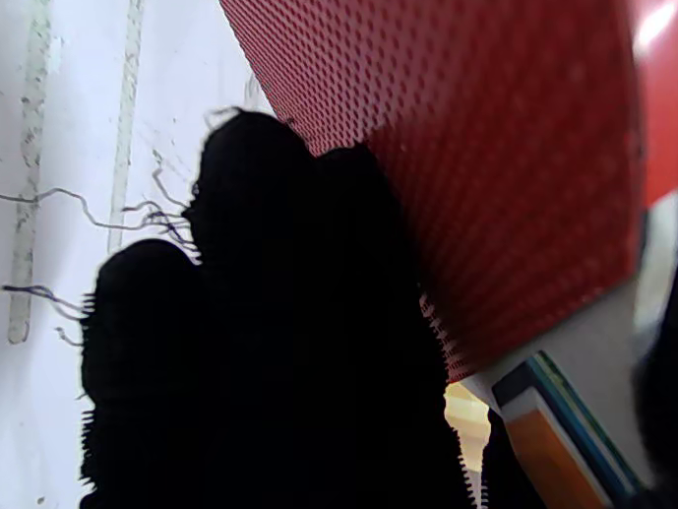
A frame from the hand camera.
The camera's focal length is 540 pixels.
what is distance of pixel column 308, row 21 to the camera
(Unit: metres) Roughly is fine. 0.11 metres.
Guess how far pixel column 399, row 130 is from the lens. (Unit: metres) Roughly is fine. 0.09 metres or so.
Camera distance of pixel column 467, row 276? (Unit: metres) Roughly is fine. Somewhere near 0.09 metres.
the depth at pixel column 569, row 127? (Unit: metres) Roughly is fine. 0.06 metres or so.
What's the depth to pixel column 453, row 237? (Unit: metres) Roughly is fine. Approximately 0.09 metres.
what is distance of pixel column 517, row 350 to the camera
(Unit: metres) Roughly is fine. Depth: 0.08 metres.
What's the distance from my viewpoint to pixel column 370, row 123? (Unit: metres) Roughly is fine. The camera is 0.10 metres from pixel column 370, row 123.
